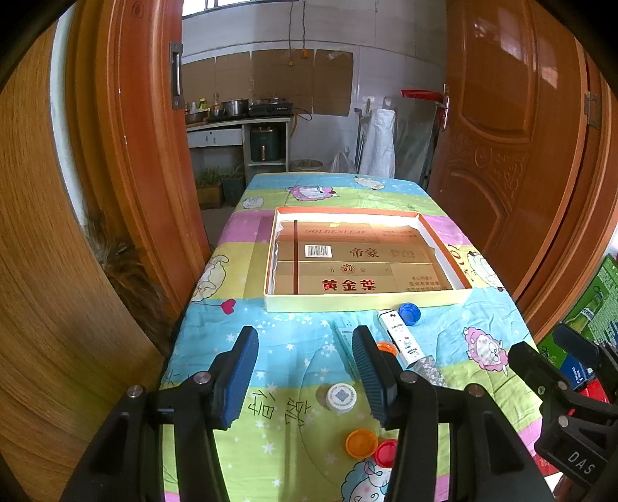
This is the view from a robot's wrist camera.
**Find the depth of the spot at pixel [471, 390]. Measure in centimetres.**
6.1cm.

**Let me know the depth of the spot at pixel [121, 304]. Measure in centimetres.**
18.1cm.

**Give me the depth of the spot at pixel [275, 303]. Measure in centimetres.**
28.5cm.

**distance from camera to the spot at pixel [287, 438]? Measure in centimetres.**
18.2cm.

